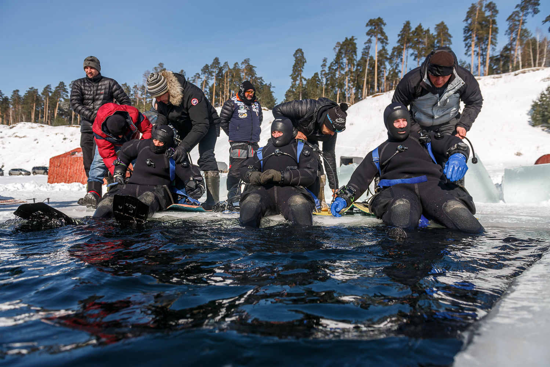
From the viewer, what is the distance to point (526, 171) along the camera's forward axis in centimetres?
627

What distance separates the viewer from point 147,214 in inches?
152

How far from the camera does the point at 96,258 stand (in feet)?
7.73

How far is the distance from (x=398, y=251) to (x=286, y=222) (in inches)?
57.3

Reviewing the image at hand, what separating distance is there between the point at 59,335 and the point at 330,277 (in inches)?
52.6

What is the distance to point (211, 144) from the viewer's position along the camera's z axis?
18.8ft

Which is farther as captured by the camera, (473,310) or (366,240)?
(366,240)

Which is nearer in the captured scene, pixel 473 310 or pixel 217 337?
pixel 217 337

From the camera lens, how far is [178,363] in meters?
1.07

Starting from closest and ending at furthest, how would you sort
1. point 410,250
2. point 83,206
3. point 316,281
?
point 316,281, point 410,250, point 83,206

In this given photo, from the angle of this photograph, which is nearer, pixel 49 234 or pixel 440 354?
pixel 440 354

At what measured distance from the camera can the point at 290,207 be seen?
12.6 feet

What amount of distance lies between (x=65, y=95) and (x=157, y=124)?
7150 cm

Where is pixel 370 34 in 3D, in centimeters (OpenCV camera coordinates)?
(1049, -1640, 3731)

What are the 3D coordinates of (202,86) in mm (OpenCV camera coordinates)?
(-11236, -14991, 52500)

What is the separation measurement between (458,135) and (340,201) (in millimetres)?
1743

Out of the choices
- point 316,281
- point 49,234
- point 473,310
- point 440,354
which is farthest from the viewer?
point 49,234

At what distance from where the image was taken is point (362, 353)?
44.8 inches

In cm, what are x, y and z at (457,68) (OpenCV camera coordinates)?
(220, -139, 408)

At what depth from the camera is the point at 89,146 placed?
18.8 ft

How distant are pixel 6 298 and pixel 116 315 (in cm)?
67

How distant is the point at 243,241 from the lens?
2.93 metres

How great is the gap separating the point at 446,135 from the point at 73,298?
397cm
